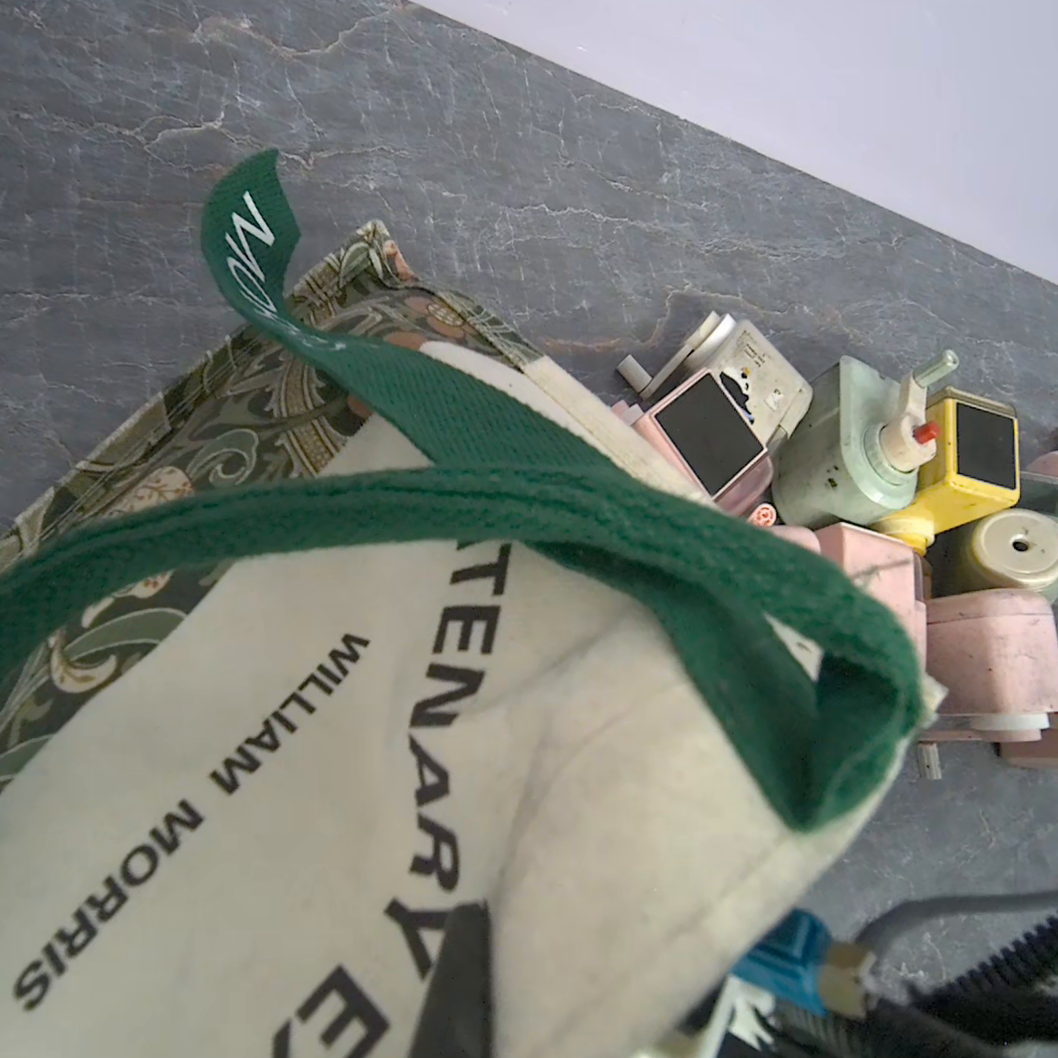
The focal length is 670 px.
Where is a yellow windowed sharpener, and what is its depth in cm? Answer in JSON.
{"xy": [970, 477], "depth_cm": 35.9}
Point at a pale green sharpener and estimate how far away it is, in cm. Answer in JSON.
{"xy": [838, 481], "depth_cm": 35.9}
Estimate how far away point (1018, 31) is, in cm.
41.1
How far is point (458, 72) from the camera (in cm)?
40.7
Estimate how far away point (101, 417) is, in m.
0.301
